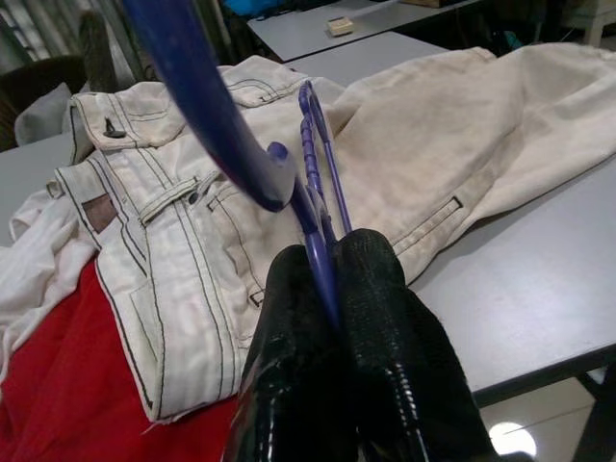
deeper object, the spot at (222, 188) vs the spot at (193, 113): spot at (222, 188)
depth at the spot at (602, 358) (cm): 17.9
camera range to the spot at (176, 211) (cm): 25.7
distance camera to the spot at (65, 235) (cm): 30.1
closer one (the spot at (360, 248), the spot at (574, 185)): spot at (360, 248)
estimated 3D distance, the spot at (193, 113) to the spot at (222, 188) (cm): 20.3
